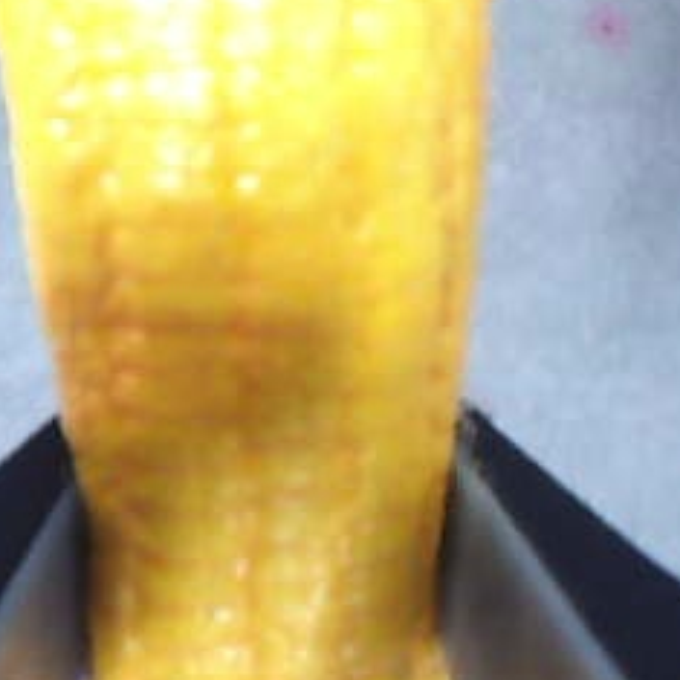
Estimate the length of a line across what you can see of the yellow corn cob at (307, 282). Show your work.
True size ~ 4.4 cm
Opposite edges: (36, 282), (470, 282)
Size in the image = 470 - 36 = 434 px
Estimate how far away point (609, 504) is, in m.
0.340
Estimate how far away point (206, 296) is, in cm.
12.4
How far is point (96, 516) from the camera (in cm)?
14.2
